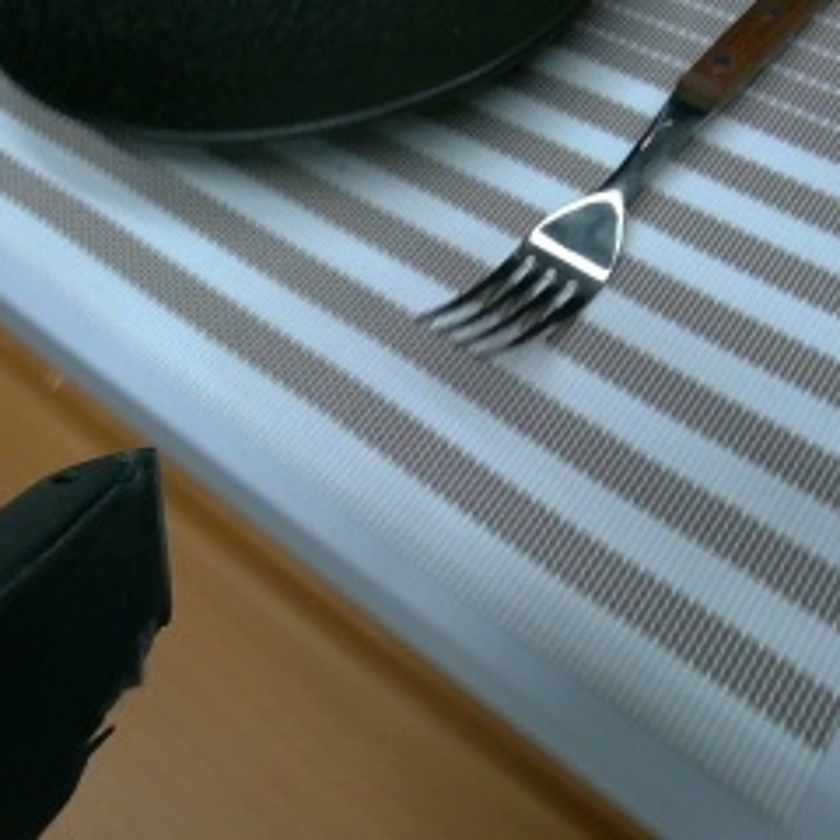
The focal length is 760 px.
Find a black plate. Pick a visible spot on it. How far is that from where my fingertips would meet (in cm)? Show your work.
Where the fingertips would meet: pixel (513, 478), depth ≈ 11.2 cm
Black plate: pixel (190, 68), depth ≈ 22.2 cm
Ahead = object depth − fingertip depth = 22.2 − 11.2 = 11.0 cm
Right of the fingertips ≈ -8.6 cm
Down from the fingertips ≈ -11.2 cm
Distance = √(ahead² + right² + down²) = √(11.0² + (-8.6)² + (-11.2)²) = 17.9 cm
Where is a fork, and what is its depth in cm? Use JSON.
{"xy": [523, 306], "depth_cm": 18.6}
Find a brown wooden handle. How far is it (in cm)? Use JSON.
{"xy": [705, 85], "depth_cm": 20.0}
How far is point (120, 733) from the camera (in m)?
0.147
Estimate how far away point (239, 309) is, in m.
0.195
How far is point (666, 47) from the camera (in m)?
0.226
